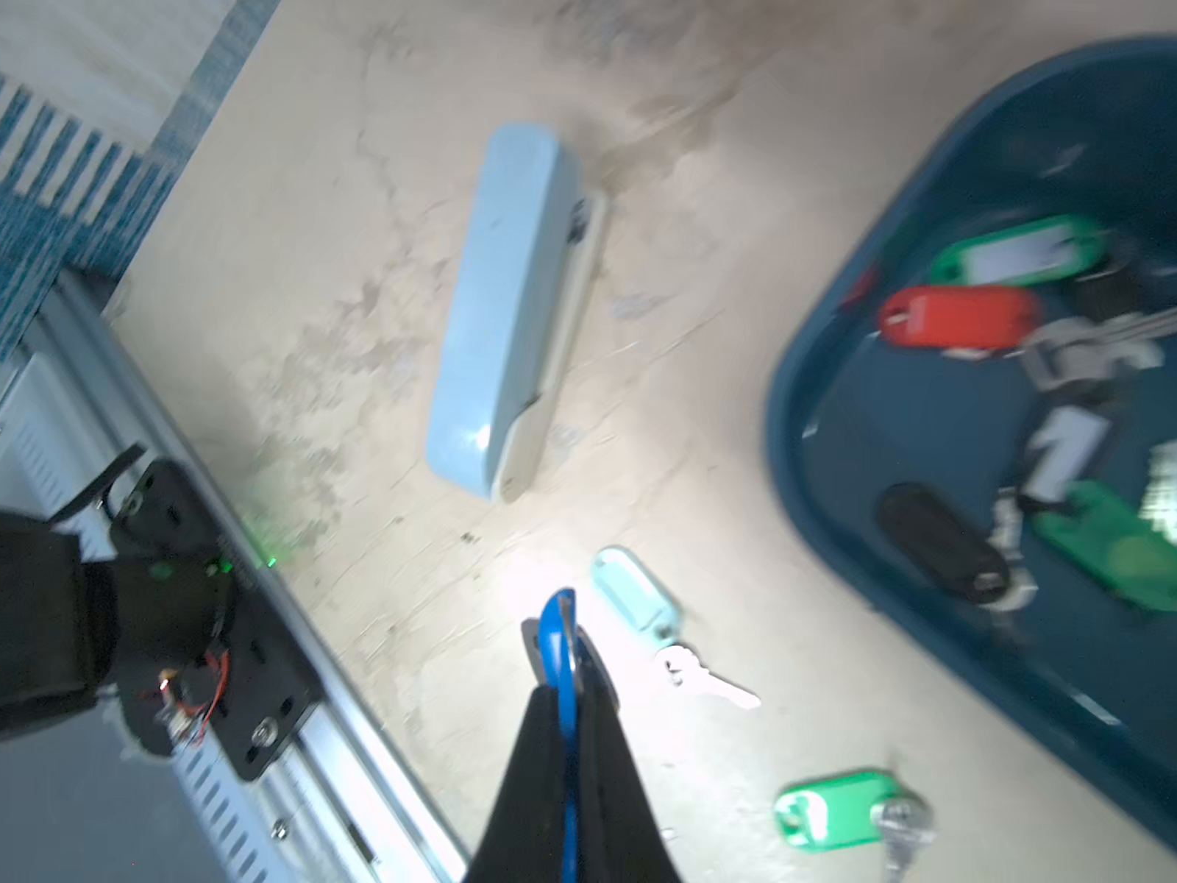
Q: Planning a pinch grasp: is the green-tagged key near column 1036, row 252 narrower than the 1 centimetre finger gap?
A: No
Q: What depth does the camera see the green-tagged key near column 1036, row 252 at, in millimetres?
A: About 186 millimetres
